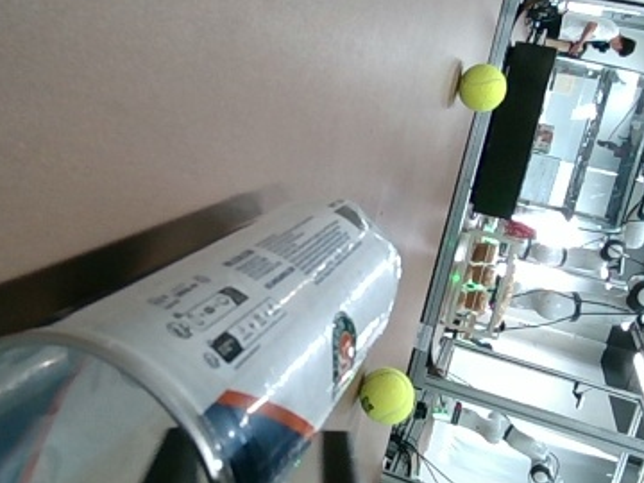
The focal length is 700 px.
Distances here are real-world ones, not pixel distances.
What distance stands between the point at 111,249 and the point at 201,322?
57 mm

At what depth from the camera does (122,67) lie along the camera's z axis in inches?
7.47

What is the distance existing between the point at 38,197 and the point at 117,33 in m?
0.049

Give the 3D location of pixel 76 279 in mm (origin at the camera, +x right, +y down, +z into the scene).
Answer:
(-70, 11, 195)

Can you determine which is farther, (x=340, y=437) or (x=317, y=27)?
(x=317, y=27)

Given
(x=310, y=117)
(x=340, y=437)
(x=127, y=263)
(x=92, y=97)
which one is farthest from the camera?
(x=310, y=117)

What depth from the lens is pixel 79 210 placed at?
0.187 metres

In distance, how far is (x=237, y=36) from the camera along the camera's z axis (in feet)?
0.836

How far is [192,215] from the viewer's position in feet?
0.851

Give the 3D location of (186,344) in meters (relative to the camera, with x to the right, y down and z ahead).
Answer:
(-0.031, 0.023, 0.158)

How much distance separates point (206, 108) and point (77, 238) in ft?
0.254

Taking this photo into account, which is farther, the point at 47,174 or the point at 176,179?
the point at 176,179

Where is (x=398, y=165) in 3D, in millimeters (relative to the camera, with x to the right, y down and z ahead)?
(73, -74, 676)

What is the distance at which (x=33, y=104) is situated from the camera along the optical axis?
15.8 centimetres

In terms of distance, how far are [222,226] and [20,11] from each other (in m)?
0.152

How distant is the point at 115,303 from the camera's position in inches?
6.49

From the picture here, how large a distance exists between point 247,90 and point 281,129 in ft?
0.180

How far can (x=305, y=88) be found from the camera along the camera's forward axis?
0.348m

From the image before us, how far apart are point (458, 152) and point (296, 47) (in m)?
1.020

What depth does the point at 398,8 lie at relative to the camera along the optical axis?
497 millimetres

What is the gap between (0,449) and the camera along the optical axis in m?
0.172

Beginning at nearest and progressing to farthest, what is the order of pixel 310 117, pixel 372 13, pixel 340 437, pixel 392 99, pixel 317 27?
pixel 340 437
pixel 317 27
pixel 310 117
pixel 372 13
pixel 392 99

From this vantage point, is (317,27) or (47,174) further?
(317,27)
